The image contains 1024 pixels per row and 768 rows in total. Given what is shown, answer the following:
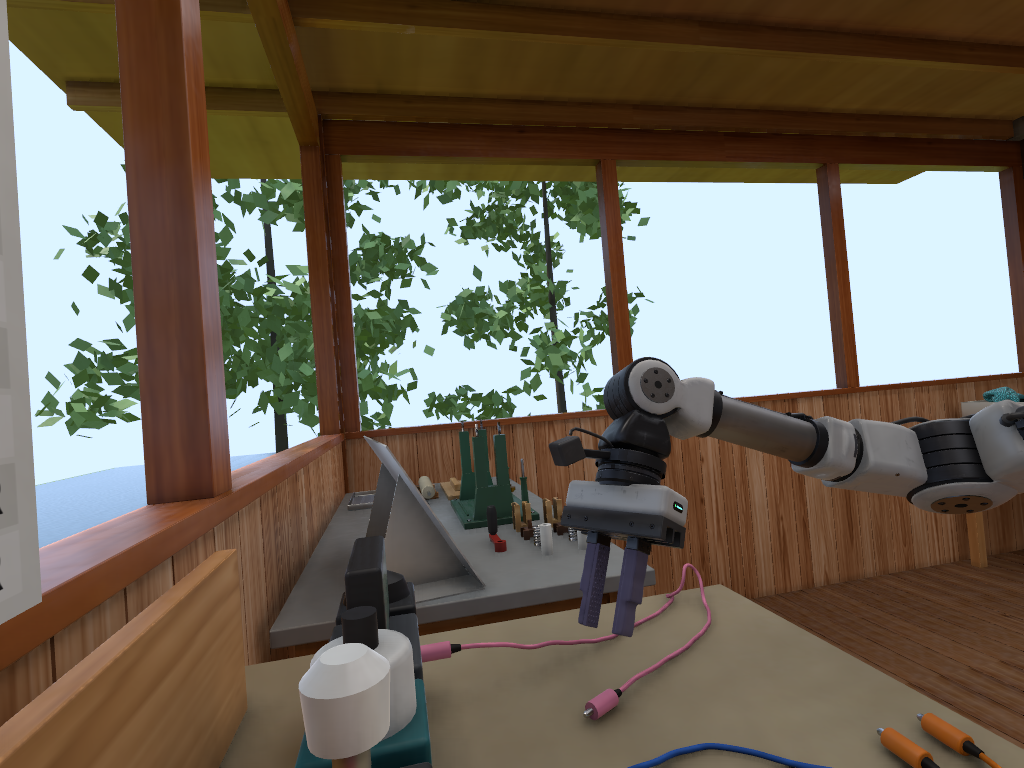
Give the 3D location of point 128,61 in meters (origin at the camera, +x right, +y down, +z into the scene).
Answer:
(-0.493, -0.414, 0.692)

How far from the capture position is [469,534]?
1.324m

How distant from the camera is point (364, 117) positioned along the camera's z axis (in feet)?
7.925

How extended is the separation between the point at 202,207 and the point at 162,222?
5.8 cm

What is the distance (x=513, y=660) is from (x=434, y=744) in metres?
0.151

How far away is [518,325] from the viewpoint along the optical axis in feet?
32.649

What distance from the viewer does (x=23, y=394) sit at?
239 mm

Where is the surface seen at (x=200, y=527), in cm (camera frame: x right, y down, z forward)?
(-35.0, 16.1, 60.5)

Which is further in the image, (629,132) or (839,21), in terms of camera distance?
(629,132)

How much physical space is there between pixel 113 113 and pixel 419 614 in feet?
8.969

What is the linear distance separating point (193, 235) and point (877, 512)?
11.192 ft

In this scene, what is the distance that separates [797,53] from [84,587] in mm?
2770

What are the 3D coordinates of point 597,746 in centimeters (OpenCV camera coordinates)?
(7.0, 29.5, 43.8)

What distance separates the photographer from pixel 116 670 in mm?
305

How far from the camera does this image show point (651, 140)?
107.87 inches

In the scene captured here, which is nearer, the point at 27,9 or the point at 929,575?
the point at 27,9

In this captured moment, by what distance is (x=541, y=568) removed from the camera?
3.350 feet

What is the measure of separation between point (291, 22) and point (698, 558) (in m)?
2.801

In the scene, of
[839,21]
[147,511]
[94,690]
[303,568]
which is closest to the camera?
[94,690]

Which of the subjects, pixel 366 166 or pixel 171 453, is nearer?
pixel 171 453

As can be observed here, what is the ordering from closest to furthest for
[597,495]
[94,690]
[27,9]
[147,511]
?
[94,690] < [597,495] < [147,511] < [27,9]

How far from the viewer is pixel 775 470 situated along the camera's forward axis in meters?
2.816

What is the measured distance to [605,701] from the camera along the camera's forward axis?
47.9 centimetres
